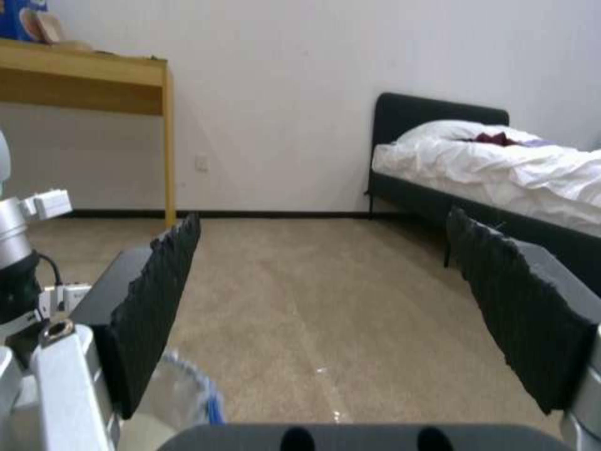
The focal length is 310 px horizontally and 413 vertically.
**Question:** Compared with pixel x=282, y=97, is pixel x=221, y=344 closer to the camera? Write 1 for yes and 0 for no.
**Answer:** 1

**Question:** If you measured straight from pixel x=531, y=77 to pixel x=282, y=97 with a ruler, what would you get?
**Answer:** 2.64 m

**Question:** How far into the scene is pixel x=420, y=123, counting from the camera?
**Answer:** 2.75 m

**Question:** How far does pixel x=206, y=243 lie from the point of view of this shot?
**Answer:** 1.86 m

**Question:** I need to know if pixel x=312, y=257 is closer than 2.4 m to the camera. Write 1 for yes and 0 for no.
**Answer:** 1

